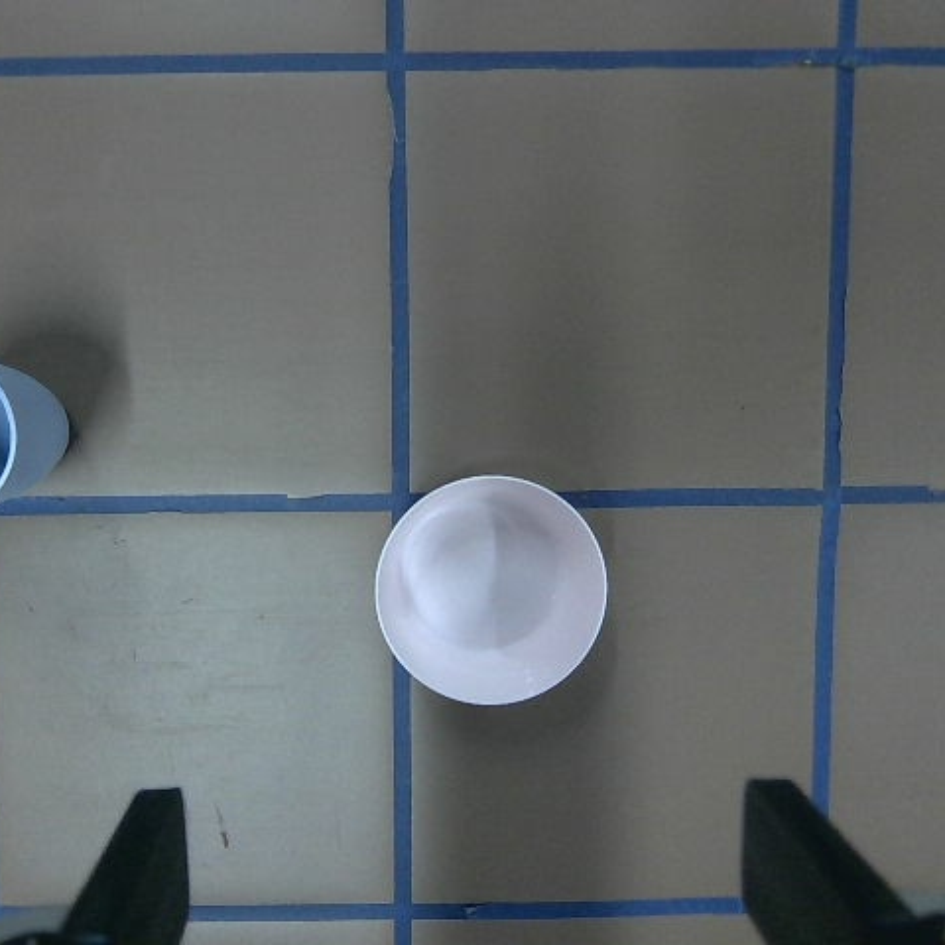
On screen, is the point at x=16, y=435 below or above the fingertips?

above

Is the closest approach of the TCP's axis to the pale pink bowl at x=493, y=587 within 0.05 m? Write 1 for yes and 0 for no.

0

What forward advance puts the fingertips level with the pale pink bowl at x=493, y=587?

0.346 m

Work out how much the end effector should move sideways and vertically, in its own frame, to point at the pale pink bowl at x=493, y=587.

right 0.044 m; down 0.044 m

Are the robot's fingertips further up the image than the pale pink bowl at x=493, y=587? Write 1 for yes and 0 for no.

0

